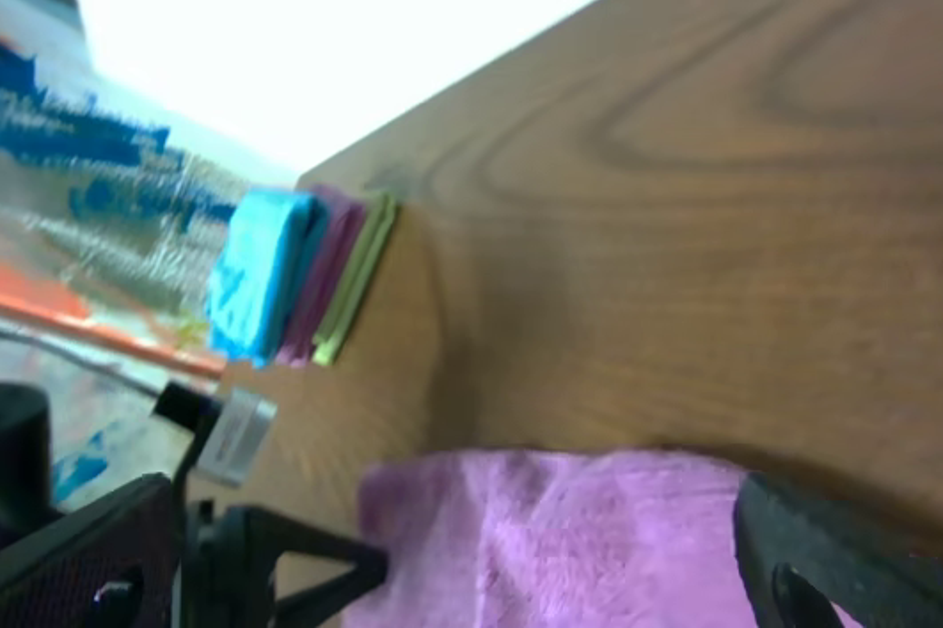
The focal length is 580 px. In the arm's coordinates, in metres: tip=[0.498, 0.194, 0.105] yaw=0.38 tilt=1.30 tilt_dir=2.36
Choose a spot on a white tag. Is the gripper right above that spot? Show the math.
White tag: at (235, 440)
Spot straight below the gripper: (810, 599)
Offset right in the image ≈ -0.181 m
Offset up in the image ≈ 0.082 m
Image right, in the arm's axes = (cos(yaw), sin(yaw)) = (cos(0.38), sin(0.38)) = (0.929, 0.371)
Image up, in the arm's axes = (-sin(yaw), cos(yaw)) = (-0.371, 0.929)
Move = offset right * image right + offset up * image up = -0.181 * (0.929, 0.371) + 0.082 * (-0.371, 0.929) = (-0.199, 0.009) m
New position = tip + move = (0.498, 0.194) + (-0.199, 0.009) = (0.299, 0.203) m
Length of the move = sqrt((-0.199)^2 + 0.009^2) = 0.199 m
Lined up (within 0.02 m)? 0.199 >= 0.02, so no
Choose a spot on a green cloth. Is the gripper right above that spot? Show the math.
Green cloth: at (334, 327)
Spot straight below the gripper: (810, 599)
Offset right in the image ≈ -0.297 m
Offset up in the image ≈ 0.250 m
Image right, in the arm's axes = (cos(yaw), sin(yaw)) = (cos(0.38), sin(0.38)) = (0.929, 0.371)
Image up, in the arm's axes = (-sin(yaw), cos(yaw)) = (-0.371, 0.929)
Move = offset right * image right + offset up * image up = -0.297 * (0.929, 0.371) + 0.250 * (-0.371, 0.929) = (-0.369, 0.122) m
New position = tip + move = (0.498, 0.194) + (-0.369, 0.122) = (0.129, 0.316) m
Length of the move = sqrt((-0.369)^2 + 0.122^2) = 0.389 m
Lined up (within 0.02 m)? 0.389 >= 0.02, so no
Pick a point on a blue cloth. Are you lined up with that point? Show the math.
Blue cloth: at (279, 220)
Spot straight below the gripper: (810, 599)
Offset right in the image ≈ -0.269 m
Offset up in the image ≈ 0.309 m
Image right, in the arm's axes = (cos(yaw), sin(yaw)) = (cos(0.38), sin(0.38)) = (0.929, 0.371)
Image up, in the arm's axes = (-sin(yaw), cos(yaw)) = (-0.371, 0.929)
Move = offset right * image right + offset up * image up = -0.269 * (0.929, 0.371) + 0.309 * (-0.371, 0.929) = (-0.365, 0.187) m
New position = tip + move = (0.498, 0.194) + (-0.365, 0.187) = (0.133, 0.381) m
Length of the move = sqrt((-0.365)^2 + 0.187^2) = 0.410 m
Lined up (within 0.02 m)? 0.410 >= 0.02, so no
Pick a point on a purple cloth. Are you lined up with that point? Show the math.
Purple cloth: at (345, 210)
Spot straight below the gripper: (810, 599)
Offset right in the image ≈ -0.242 m
Offset up in the image ≈ 0.325 m
Image right, in the arm's axes = (cos(yaw), sin(yaw)) = (cos(0.38), sin(0.38)) = (0.929, 0.371)
Image up, in the arm's axes = (-sin(yaw), cos(yaw)) = (-0.371, 0.929)
Move = offset right * image right + offset up * image up = -0.242 * (0.929, 0.371) + 0.325 * (-0.371, 0.929) = (-0.345, 0.212) m
New position = tip + move = (0.498, 0.194) + (-0.345, 0.212) = (0.153, 0.406) m
Length of the move = sqrt((-0.345)^2 + 0.212^2) = 0.405 m
Lined up (within 0.02 m)? 0.405 >= 0.02, so no
